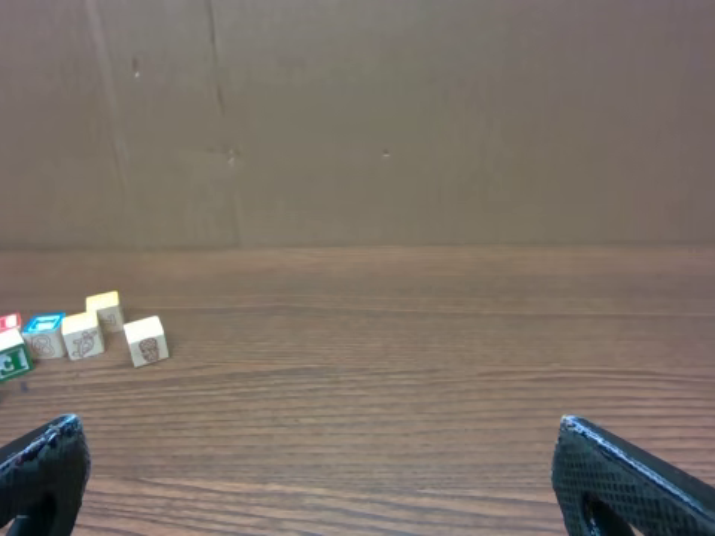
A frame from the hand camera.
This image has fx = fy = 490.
<question>Determine the distance from the red-sided block at (9, 320) to the white cube at (145, 329).
A) 42.4 centimeters B) 7.8 centimeters C) 13.8 centimeters D) 24.1 centimeters</question>
<answer>C)</answer>
<question>narrower than 1.7 centimeters, the white cube at (145, 329)?
A) Yes B) No</question>
<answer>B)</answer>
